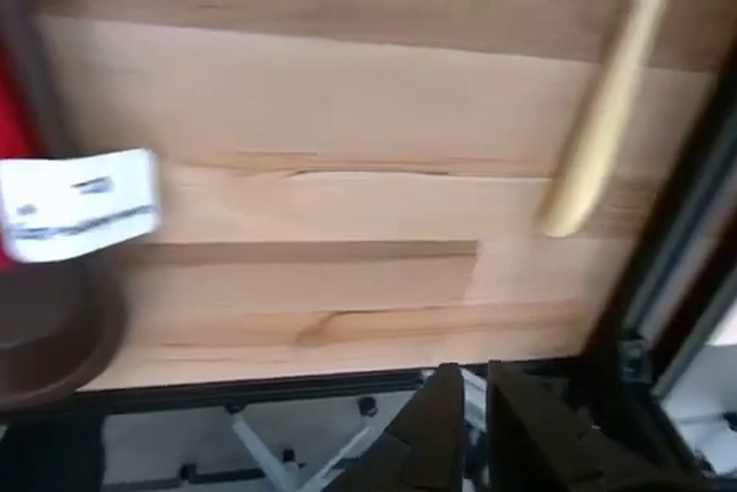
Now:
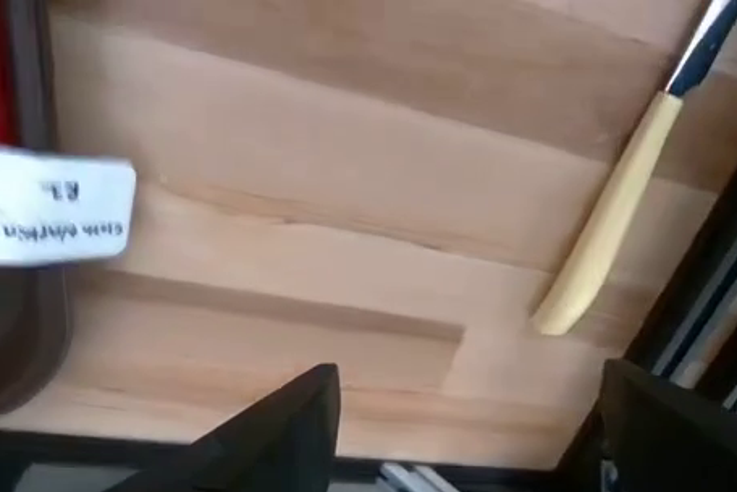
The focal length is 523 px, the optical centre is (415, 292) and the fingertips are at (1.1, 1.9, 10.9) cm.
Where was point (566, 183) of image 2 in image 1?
[560, 88]
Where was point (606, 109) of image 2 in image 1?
[591, 11]
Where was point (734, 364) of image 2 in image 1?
out of view
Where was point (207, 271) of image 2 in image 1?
[232, 229]
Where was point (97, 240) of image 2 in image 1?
[132, 222]
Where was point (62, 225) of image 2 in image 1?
[99, 216]
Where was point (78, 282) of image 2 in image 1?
[119, 259]
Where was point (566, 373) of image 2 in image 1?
[581, 266]
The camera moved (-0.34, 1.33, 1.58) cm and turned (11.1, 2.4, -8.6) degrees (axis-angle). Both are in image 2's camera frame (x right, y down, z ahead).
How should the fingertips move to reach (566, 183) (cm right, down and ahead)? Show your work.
Same point in image 1: (560, 88)
Lens distortion: small
Corrected for the turn = (560, 88) rotated by (-11.1, -2.4, 8.6) degrees = (550, 220)
Shift in y = 220 − 183 = 37 px
Pixels from centre = 220 − 292 = -72 px
Depth = (focal length × move down − pixels from centre × move ahead) / shift = (523 × 1.33 − (-72) × 1.58) / 37 = (695.59 − (-113.76)) / 37 = 809.35 / 37 = 21.9 cm
Right of the camera = (x − centre x) × depth / focal length = (566 − 415) × 21.9 / 523 = 6.3 cm
Down from the camera = (y − centre y) × depth / focal length = (183 − 292) × 21.9 / 523 = -4.6 cm
Offset = (right, down, depth) − fingertips = (6.3, -4.6, 21.9) − (1.1, 1.9, 10.9) = (5.2, -6.5, 11.0) cm
Between the fingers? no
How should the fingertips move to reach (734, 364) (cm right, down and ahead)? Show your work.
Same point in image 1: out of view, so can't triangulate
Depth by eye ≈ 26.8 cm
Right of the camera ≈ 16.5 cm
Down from the camera ≈ 3.8 cm
Offset = (right, down, depth) − fingertips = (16.5, 3.8, 26.8) − (1.1, 1.9, 10.9) = (15.4, 1.9, 15.9) cm
Between the fingers? no
